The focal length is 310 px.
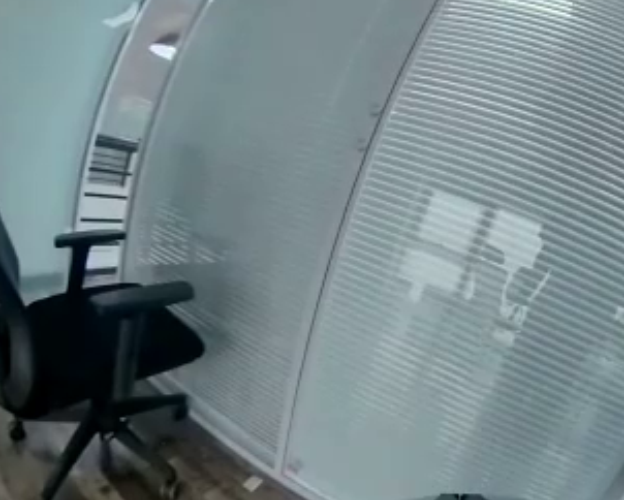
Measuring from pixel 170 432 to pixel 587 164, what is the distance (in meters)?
1.618

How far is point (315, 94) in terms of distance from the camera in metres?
0.984

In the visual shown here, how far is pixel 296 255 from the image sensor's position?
966 millimetres

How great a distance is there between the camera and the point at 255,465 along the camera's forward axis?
3.451 ft

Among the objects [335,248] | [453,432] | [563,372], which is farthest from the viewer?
[335,248]

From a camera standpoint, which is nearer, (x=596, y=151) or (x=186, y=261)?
(x=596, y=151)

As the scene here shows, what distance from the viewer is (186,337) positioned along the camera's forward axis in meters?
1.011

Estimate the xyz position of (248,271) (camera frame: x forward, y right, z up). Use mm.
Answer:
(1081, -203, -66)

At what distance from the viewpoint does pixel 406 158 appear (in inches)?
31.39

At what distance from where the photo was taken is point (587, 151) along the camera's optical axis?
540 mm

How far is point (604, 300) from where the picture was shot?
47.7cm

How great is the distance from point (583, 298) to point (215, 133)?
1286 mm

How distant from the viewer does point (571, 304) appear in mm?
522

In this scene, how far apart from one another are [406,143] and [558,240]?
45.3cm

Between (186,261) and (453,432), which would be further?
(186,261)

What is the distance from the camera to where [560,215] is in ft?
1.847

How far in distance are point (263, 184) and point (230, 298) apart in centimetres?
38.6

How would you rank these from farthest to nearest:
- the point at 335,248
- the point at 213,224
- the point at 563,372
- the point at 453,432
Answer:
the point at 213,224
the point at 335,248
the point at 453,432
the point at 563,372

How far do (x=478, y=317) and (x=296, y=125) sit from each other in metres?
0.771

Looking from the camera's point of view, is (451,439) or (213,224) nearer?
(451,439)

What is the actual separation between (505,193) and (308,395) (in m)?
0.801

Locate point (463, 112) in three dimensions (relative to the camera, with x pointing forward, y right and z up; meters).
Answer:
(0.723, 0.340, 0.362)

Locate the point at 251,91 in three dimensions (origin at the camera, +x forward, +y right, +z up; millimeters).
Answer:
(1150, -231, 539)
